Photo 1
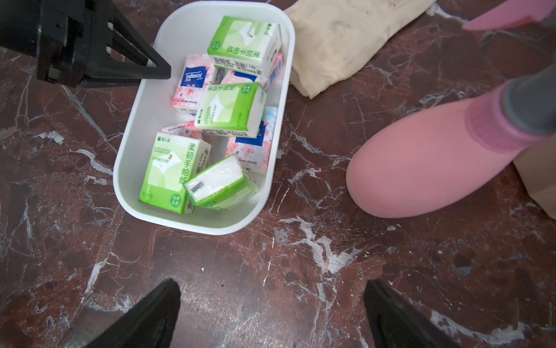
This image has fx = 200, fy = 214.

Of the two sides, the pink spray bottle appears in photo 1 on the right.
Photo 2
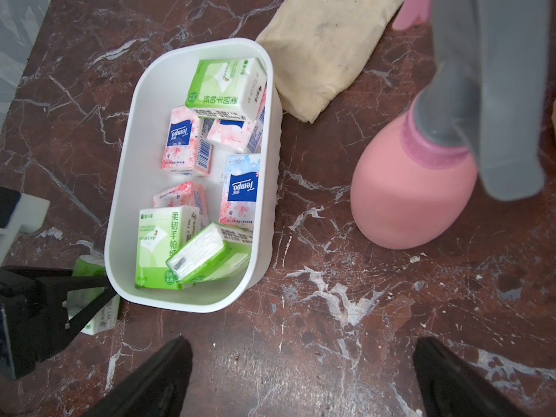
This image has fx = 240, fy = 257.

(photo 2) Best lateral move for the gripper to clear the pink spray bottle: left.
